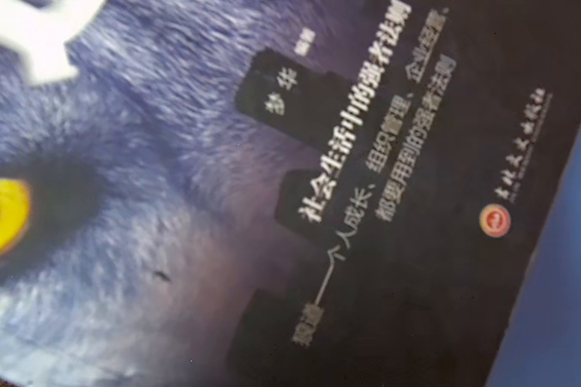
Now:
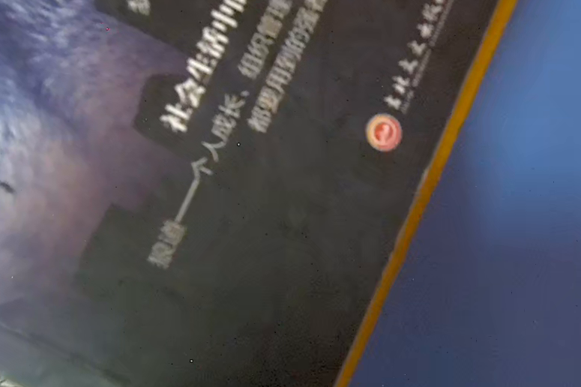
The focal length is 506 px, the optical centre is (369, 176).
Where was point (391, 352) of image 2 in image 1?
hidden
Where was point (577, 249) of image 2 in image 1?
out of view
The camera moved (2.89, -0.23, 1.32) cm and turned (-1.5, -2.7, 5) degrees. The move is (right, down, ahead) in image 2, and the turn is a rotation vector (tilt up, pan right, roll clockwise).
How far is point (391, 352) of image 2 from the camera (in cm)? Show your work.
Same point in image 1: hidden, so can't triangulate
Estimated depth: about 11.8 cm
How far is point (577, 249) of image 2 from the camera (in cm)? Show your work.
Same point in image 1: out of view, so can't triangulate
Estimated depth: about 12.4 cm
